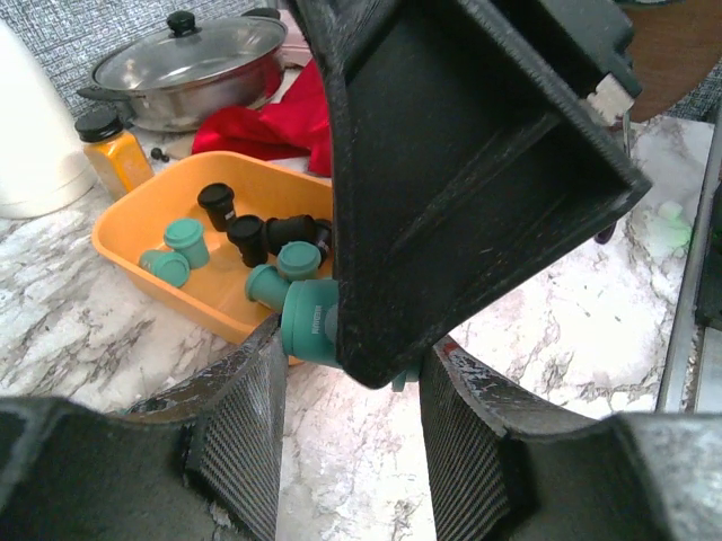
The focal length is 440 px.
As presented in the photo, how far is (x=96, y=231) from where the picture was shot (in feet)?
1.232

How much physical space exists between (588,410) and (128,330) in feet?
1.227

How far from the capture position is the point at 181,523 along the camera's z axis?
61 millimetres

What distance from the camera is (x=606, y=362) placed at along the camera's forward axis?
33.1 centimetres

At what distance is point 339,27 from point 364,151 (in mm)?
24

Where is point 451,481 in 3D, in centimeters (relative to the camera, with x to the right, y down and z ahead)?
(1.9, 4.4, 9.1)

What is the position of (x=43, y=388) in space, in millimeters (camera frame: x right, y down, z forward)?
(-255, 93, 351)

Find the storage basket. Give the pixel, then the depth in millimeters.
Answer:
(181, 299), 318 millimeters

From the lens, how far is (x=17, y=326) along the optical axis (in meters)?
0.398

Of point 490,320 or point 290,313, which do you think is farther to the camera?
point 490,320

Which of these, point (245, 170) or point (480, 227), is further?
point (245, 170)

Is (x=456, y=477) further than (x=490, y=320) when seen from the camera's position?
No

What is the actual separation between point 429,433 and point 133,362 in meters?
0.319

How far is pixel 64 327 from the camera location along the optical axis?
15.48 inches

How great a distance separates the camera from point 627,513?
0.124 feet

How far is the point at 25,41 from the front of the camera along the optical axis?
56.5 cm

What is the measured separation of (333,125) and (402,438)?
26.1 cm

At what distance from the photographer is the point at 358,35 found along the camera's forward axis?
0.082m
